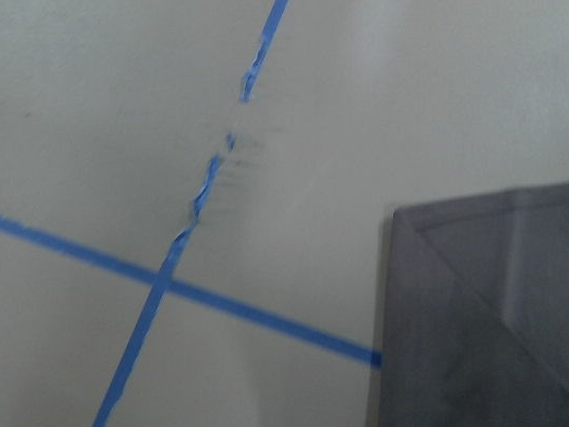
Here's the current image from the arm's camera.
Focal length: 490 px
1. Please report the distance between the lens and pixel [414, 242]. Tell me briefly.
0.342 m.
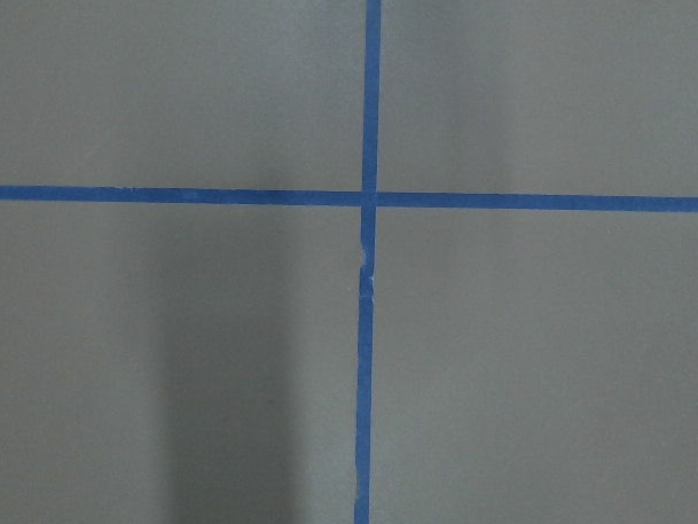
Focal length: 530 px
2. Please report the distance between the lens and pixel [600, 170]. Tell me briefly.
0.359 m.
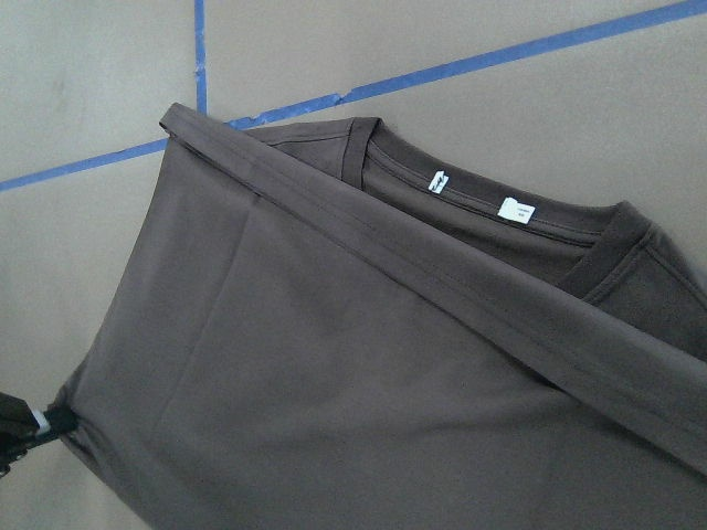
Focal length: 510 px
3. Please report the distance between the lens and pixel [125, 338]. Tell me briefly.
0.435 m.
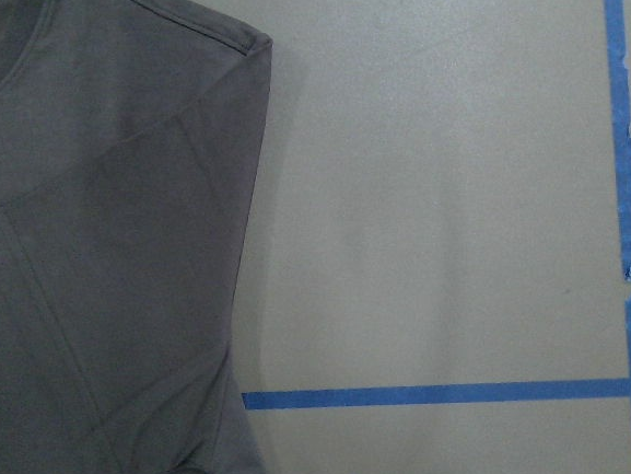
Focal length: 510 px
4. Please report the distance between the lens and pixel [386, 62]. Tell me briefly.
0.284 m.
